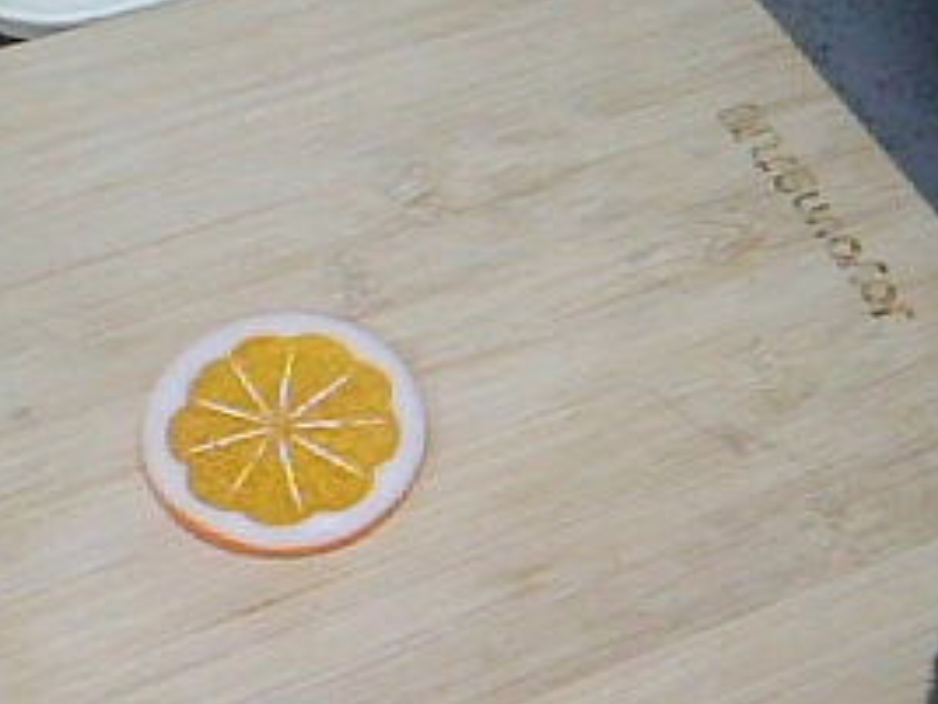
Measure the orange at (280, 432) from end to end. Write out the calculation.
Real size ≈ 5.6 cm
Edges: (145, 432), (425, 432)
Size in the image = 425 - 145 = 280 px
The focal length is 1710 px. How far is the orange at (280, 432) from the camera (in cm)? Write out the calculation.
Distance from the camera = focal length · real size / size in the image = 1710 · 5.6 / 280 = 34.2 cm
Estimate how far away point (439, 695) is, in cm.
31.1
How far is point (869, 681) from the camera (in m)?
0.316
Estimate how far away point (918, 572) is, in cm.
32.8
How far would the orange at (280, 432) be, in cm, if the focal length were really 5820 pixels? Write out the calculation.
Distance from the camera = focal length · real size / size in the image = 5820 · 5.6 / 280 = 116.4 cm
